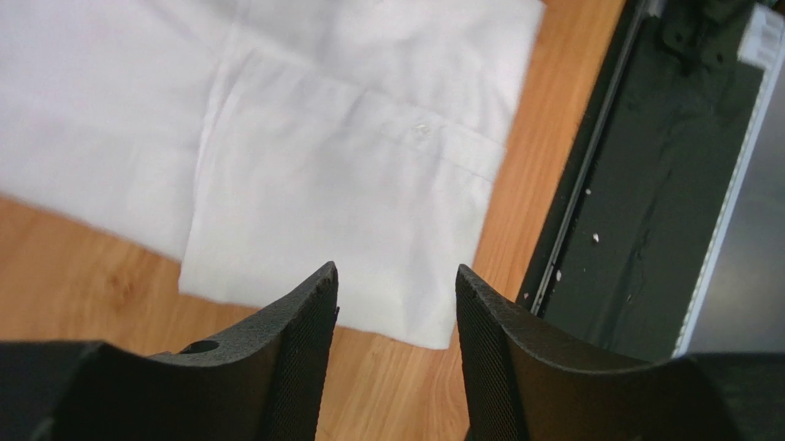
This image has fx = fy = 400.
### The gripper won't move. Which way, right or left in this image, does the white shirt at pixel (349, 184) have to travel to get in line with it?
right

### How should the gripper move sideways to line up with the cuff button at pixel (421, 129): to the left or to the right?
right

